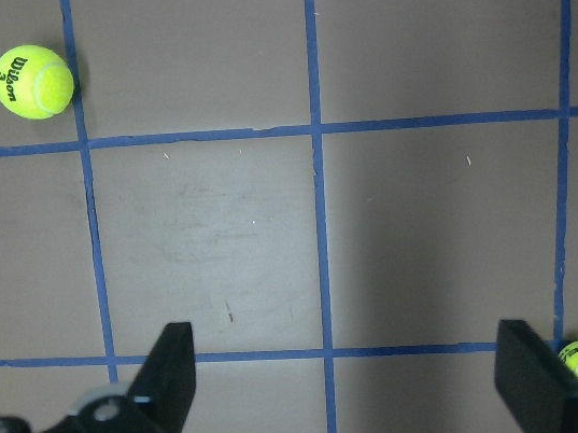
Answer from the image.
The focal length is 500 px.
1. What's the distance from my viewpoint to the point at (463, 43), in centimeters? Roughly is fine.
Maybe 48cm.
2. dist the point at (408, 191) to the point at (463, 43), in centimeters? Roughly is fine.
roughly 15cm
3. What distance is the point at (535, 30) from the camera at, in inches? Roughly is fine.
Roughly 19in from the viewpoint.
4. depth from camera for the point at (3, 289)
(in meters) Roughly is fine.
It's about 0.55m away.
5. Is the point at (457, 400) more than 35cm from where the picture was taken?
Yes.
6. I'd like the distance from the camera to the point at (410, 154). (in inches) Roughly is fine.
Around 20in.
